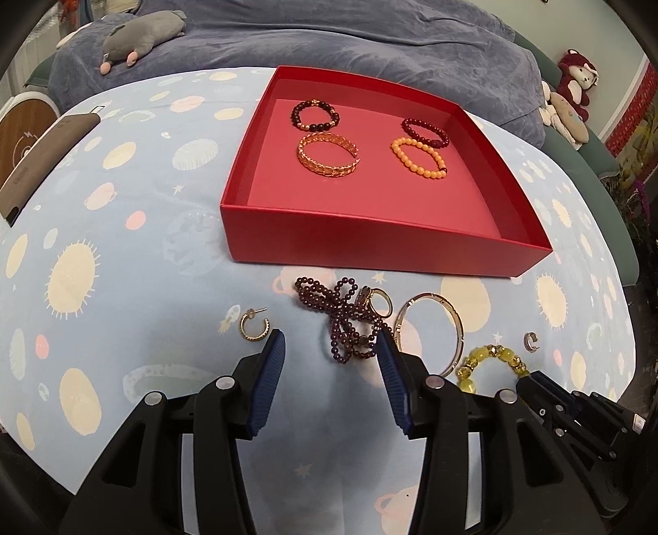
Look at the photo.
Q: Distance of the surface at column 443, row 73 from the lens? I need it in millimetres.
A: 688
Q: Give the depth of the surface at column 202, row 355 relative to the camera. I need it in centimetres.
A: 12.6
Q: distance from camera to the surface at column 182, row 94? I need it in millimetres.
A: 258
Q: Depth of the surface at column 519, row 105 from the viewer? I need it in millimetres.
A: 745
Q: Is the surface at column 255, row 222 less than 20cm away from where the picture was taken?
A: Yes.
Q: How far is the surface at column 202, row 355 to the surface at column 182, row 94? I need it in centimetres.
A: 35.6
